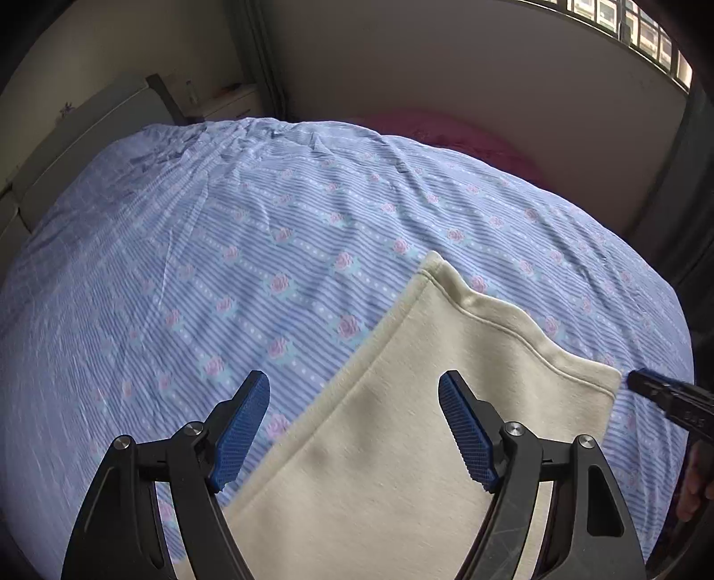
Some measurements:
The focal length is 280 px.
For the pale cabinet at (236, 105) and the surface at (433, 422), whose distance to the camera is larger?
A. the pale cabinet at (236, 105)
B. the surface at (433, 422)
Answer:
A
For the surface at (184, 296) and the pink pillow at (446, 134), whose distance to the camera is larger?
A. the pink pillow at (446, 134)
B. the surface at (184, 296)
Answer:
A
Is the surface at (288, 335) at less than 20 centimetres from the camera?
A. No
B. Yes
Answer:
A
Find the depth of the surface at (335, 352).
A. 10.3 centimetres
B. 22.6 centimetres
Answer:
B
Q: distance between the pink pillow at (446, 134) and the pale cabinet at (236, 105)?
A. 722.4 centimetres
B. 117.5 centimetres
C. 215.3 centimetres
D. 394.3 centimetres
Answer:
B
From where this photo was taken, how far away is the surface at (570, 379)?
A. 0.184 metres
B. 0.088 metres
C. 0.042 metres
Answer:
A
